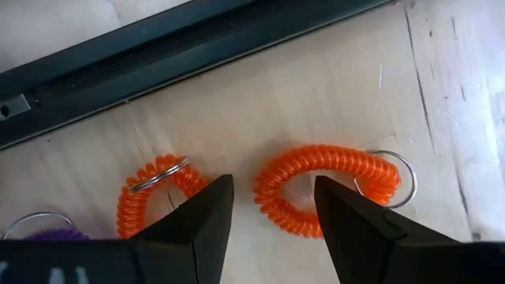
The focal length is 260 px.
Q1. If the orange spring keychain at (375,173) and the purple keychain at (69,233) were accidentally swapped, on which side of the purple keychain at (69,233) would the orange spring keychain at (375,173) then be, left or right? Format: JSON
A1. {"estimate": "left"}

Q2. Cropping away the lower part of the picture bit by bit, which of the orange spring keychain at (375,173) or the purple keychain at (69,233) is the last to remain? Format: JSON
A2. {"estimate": "the orange spring keychain"}

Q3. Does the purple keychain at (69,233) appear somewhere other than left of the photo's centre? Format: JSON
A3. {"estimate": "no"}

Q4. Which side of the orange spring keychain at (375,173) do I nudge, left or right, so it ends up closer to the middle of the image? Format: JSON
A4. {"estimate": "right"}

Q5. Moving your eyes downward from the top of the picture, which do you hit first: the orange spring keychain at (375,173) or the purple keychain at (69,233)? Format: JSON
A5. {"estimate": "the orange spring keychain"}

